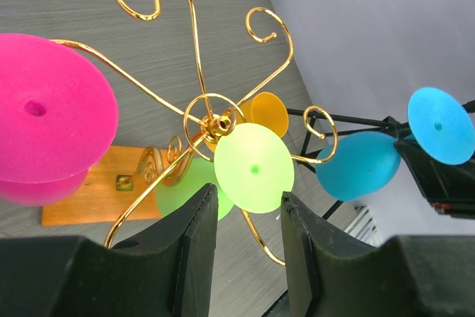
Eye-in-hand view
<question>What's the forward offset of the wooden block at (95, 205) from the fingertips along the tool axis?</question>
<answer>The forward distance from the fingertips along the gripper's pointing direction to the wooden block at (95, 205) is 0.142 m.</answer>
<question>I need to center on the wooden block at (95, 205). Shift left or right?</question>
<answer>To grasp the wooden block at (95, 205), the jaws have to slide left.</answer>
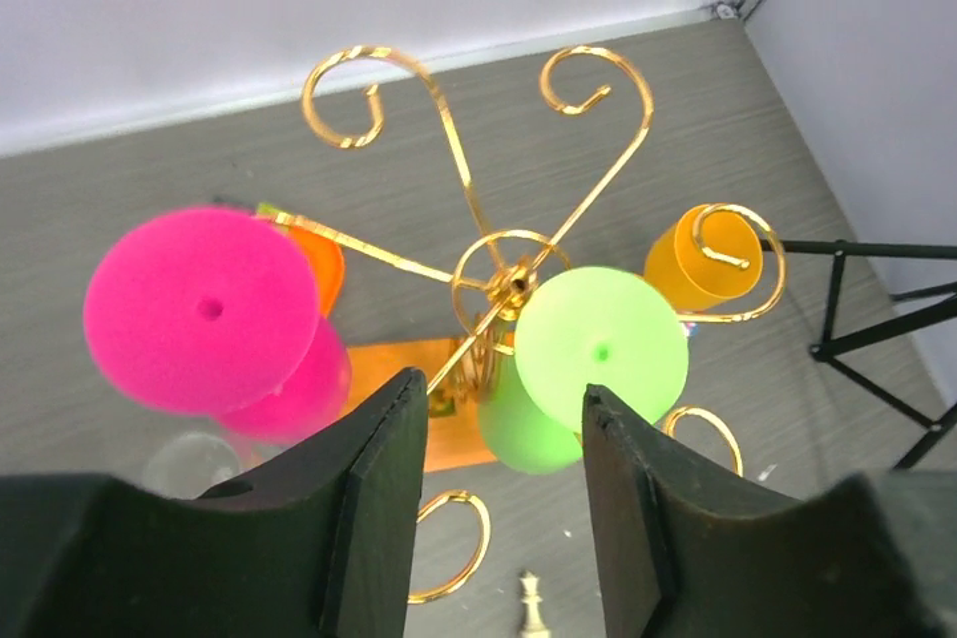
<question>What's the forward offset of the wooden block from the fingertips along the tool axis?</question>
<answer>The forward distance from the fingertips along the gripper's pointing direction to the wooden block is 0.168 m.</answer>
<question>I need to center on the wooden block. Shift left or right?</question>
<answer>To grasp the wooden block, the jaws have to slide left.</answer>
